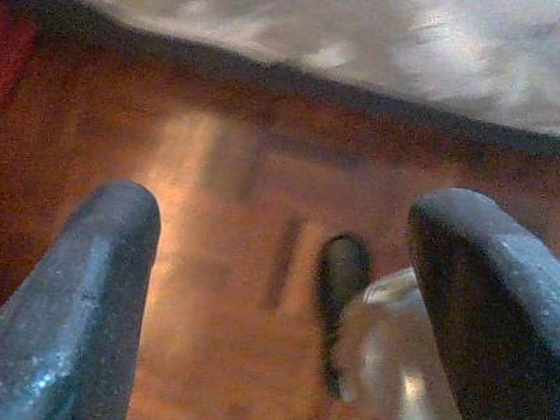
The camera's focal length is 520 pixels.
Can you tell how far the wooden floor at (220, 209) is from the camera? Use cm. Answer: Estimated at 68.8 cm.
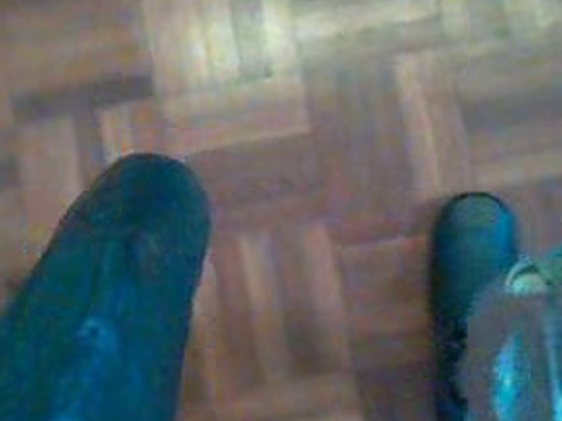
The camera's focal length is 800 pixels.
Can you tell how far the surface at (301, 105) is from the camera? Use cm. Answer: Estimated at 67.4 cm.
